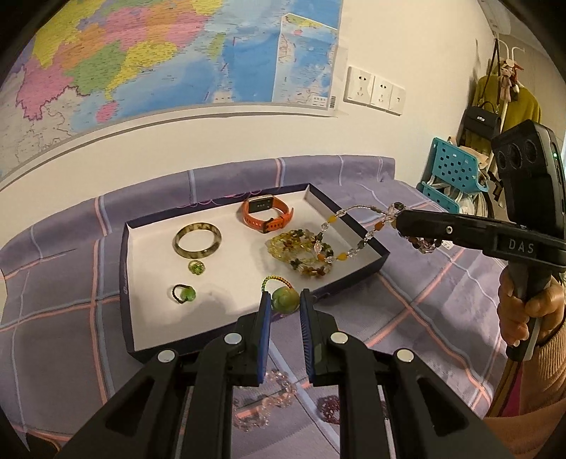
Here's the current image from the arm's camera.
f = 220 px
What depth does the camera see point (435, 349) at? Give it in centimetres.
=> 18.1 cm
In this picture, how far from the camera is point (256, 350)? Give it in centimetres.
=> 7.7 cm
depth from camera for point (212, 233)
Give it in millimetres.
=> 280 mm
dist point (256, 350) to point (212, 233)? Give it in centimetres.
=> 22.7 cm
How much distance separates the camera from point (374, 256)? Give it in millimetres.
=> 269 mm
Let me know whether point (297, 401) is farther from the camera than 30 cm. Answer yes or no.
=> no
